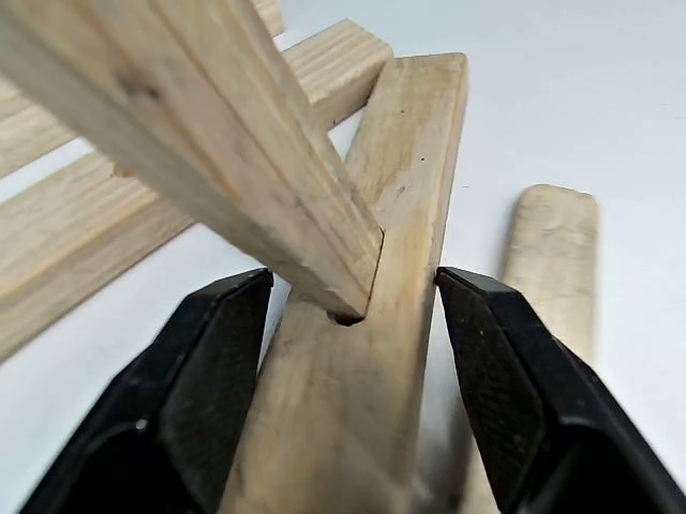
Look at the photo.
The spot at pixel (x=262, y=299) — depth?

Estimated at 8.8 centimeters.

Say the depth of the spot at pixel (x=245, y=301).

That's 7.9 centimeters.

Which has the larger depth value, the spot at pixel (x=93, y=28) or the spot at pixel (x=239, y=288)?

The farther one is the spot at pixel (x=239, y=288).

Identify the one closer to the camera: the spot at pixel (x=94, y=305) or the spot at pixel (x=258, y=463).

That's the spot at pixel (x=258, y=463).

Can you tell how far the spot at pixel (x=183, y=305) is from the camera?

The camera is 6.9 centimeters from the spot at pixel (x=183, y=305).

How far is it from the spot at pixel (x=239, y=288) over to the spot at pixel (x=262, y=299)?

Estimated: 1.2 centimeters.

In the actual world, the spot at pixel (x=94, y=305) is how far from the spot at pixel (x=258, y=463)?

Approximately 9.7 centimeters.

